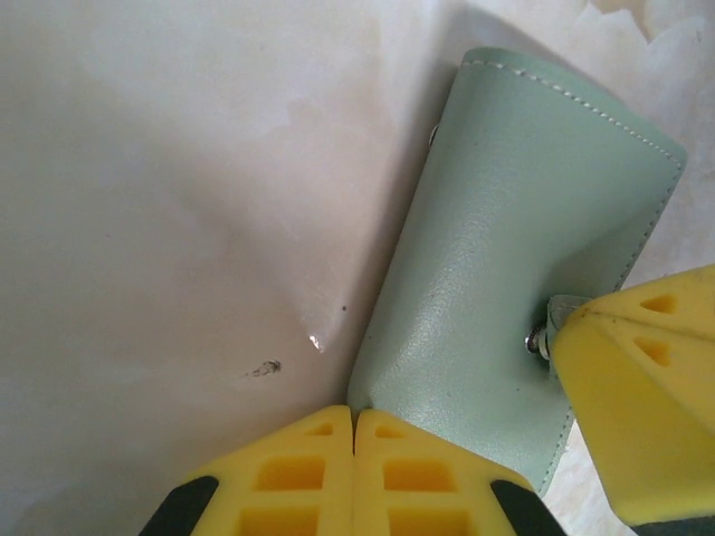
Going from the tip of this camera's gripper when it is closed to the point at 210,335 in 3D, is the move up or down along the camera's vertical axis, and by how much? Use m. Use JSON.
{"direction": "up", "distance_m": 0.023}

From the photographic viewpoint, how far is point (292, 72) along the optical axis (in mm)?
69

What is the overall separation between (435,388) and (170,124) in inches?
2.78

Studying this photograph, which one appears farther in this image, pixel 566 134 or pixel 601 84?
pixel 601 84

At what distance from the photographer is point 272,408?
0.285 feet

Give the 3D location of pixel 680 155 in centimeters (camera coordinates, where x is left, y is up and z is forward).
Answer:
(-7.6, 2.7, 10.0)

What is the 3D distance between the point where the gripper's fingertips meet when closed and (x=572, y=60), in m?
0.101

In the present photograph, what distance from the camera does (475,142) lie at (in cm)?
7.9

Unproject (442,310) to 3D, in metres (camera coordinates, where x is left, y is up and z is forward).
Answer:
(-0.018, -0.008, 0.088)

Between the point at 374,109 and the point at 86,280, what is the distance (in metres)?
0.054

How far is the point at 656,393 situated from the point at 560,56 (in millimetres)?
77

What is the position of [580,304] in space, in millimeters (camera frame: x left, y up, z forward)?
(-52, -7, 99)

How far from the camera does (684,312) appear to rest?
3.30 inches

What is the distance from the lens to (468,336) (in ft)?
0.304

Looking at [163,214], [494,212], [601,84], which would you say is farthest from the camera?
[601,84]

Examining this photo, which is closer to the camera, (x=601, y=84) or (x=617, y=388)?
(x=617, y=388)

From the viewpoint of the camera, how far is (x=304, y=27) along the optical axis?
0.068 metres

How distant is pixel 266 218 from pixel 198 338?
2.3cm

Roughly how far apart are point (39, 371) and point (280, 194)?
0.044 m

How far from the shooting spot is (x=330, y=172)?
0.078 metres

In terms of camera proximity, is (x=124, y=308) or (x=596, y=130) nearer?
(x=124, y=308)

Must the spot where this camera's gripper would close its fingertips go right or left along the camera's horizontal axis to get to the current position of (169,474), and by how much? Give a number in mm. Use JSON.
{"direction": "left", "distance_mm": 33}

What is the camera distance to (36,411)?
0.207ft

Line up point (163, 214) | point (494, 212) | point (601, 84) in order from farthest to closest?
point (601, 84) → point (494, 212) → point (163, 214)

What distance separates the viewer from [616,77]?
0.387 ft

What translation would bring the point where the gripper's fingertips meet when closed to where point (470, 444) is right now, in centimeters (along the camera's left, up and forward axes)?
(-2.8, -0.7, 1.1)

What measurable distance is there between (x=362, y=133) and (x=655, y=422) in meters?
0.072
